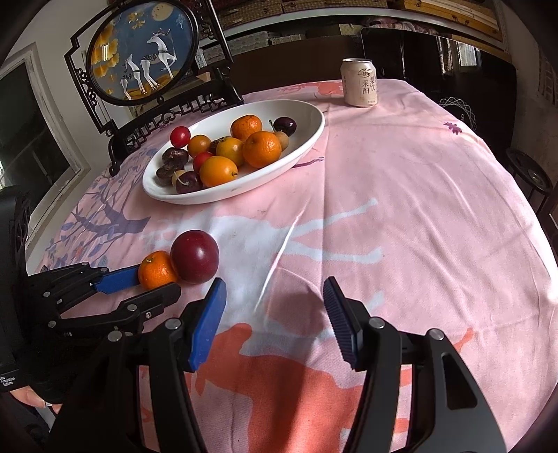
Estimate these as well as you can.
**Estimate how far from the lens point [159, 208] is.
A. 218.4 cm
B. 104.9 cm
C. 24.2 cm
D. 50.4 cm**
C. 24.2 cm

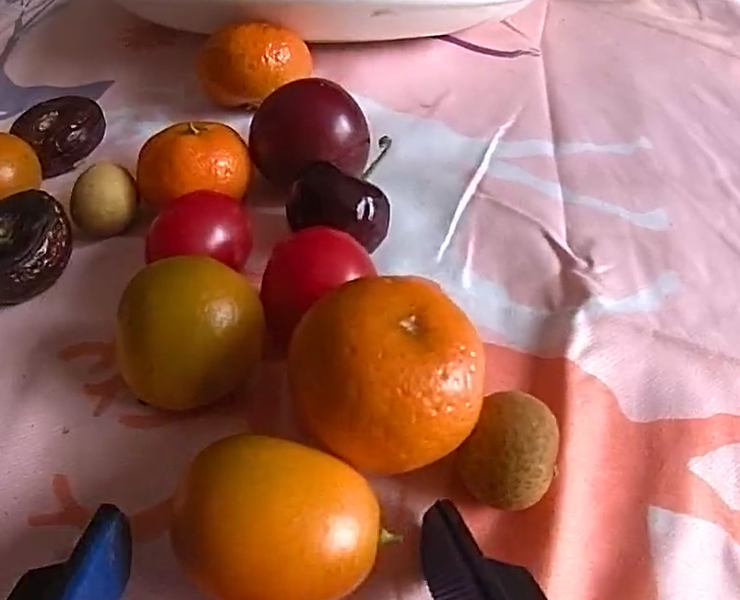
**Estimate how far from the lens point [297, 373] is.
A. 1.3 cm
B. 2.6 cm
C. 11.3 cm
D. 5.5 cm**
C. 11.3 cm

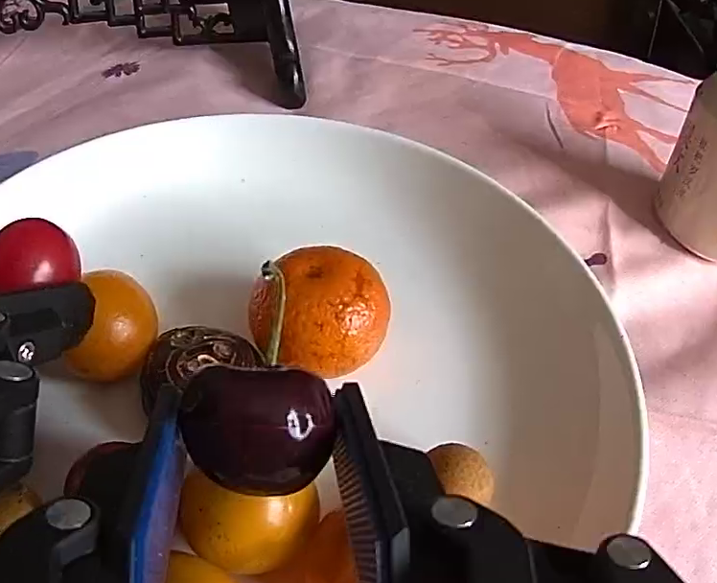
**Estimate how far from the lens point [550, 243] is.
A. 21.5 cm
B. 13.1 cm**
A. 21.5 cm

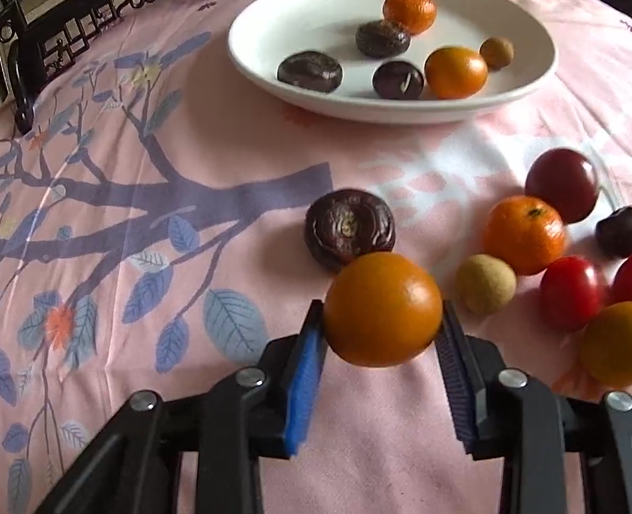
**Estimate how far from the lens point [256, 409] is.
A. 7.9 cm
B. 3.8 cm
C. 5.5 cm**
A. 7.9 cm

